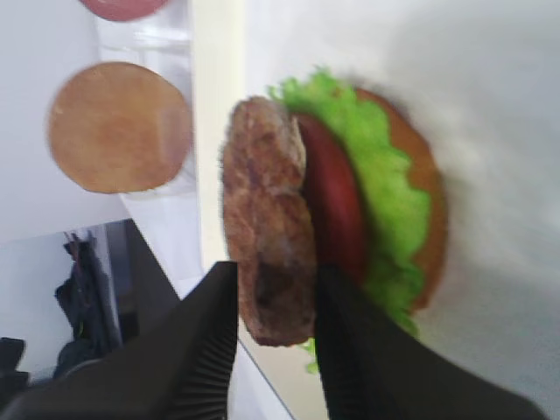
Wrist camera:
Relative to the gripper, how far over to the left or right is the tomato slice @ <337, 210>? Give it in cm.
1.7 centimeters to the right
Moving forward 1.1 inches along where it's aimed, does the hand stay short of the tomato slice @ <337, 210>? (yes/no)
No
